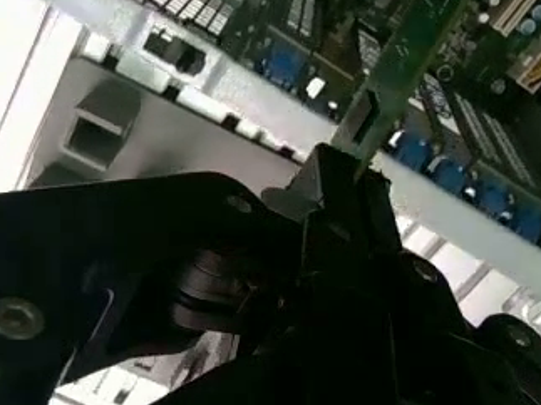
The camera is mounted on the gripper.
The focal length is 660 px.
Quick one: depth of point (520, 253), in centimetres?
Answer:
Estimated at 24.4 cm.
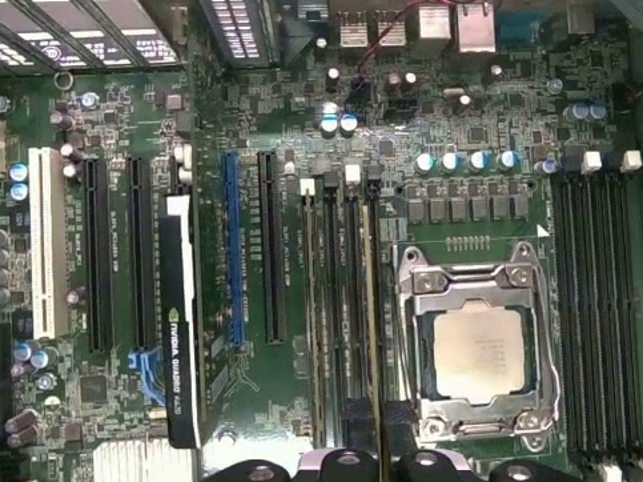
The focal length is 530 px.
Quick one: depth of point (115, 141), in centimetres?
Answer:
Estimated at 25.5 cm.
